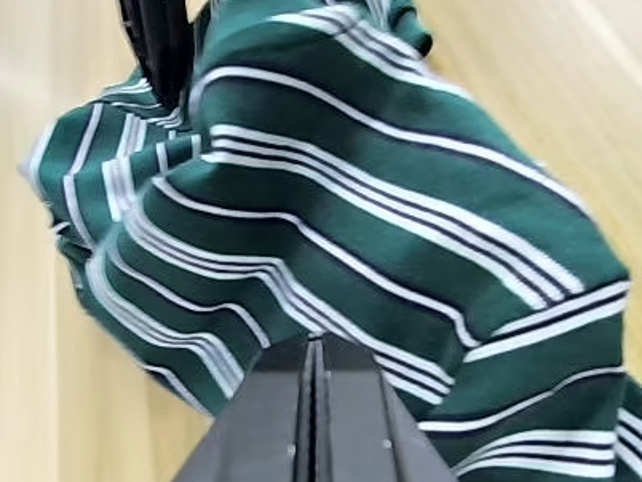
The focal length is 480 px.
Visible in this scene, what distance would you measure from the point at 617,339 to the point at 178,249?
14.3 centimetres

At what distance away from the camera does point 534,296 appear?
0.133 metres

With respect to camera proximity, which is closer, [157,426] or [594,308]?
[594,308]

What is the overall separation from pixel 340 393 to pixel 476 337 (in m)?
0.083

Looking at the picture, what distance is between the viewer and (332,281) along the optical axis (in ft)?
0.563

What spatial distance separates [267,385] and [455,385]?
75 mm

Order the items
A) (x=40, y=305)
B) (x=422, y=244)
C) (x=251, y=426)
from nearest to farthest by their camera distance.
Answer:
(x=251, y=426), (x=422, y=244), (x=40, y=305)

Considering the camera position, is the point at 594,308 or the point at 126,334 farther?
the point at 126,334

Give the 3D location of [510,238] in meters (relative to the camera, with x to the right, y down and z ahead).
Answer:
(0.054, 0.000, 0.142)

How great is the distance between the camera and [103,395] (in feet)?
0.798

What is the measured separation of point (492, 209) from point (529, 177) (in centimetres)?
1.4

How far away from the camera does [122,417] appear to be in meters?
0.229

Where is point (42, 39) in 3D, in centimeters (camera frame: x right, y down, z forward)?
(-25.0, -17.9, 44.8)

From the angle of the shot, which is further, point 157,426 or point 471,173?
point 157,426

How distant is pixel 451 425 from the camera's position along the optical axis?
0.405ft

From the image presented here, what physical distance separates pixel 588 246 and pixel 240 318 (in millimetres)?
121

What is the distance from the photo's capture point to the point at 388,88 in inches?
6.82

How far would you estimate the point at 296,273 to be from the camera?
0.180 m

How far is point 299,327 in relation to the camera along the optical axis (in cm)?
17.7

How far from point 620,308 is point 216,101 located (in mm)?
137

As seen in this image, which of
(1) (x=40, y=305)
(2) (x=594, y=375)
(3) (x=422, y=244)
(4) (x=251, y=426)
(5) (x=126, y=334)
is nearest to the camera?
(4) (x=251, y=426)

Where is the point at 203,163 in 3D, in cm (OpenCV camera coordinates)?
(-4.1, -2.7, 17.2)

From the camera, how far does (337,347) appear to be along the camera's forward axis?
8.3cm
